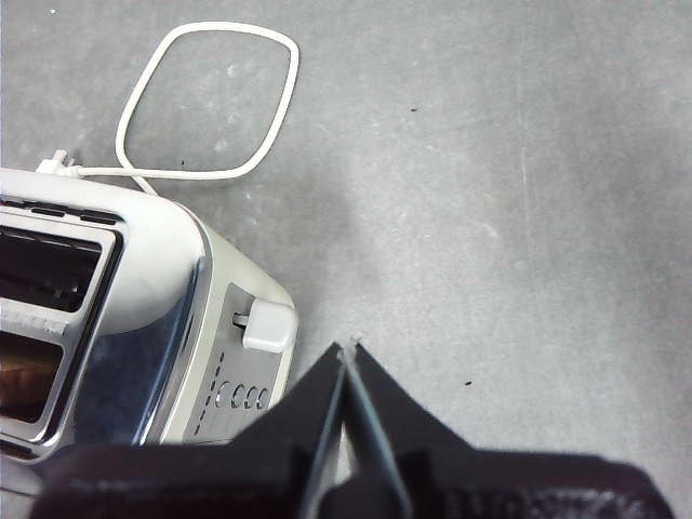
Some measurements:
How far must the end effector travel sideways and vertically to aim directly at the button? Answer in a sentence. Go 62 mm to the left and 135 mm down.
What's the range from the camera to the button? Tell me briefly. Close to 328 mm.
